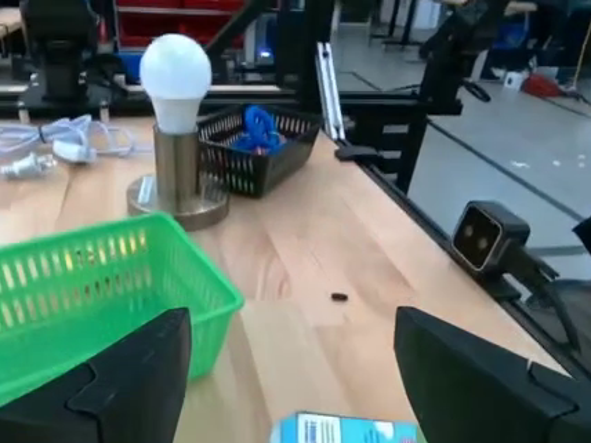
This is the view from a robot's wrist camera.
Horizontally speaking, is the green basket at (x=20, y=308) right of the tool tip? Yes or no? no
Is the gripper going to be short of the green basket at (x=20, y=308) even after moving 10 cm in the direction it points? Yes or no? yes
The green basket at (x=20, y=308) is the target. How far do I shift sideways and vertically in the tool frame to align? 15.8 cm left / 7.3 cm down
